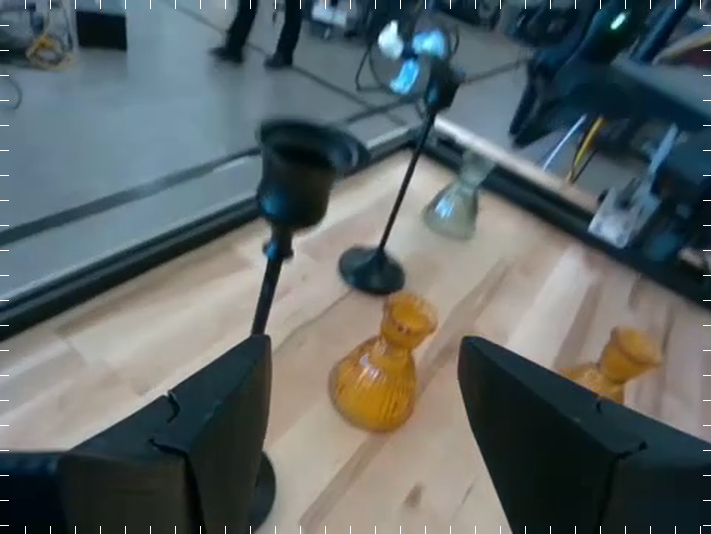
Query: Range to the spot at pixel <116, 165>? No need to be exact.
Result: I'd estimate 76 inches.
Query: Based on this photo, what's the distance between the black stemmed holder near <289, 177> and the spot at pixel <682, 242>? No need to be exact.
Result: Looks like 25 inches.
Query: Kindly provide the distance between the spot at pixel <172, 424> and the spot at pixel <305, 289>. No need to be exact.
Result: Estimated: 15 inches.
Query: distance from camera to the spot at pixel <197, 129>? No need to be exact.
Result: I'd say 92 inches.
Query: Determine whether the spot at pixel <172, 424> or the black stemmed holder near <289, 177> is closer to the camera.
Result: The spot at pixel <172, 424> is closer to the camera.
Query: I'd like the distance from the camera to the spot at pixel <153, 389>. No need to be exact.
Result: Roughly 13 inches.
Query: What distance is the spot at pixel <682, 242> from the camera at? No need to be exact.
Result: Close to 24 inches.
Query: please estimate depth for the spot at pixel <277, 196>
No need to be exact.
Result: 6 inches.
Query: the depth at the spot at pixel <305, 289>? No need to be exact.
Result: Roughly 18 inches.
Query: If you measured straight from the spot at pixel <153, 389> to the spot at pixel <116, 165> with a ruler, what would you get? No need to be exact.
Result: Close to 74 inches.
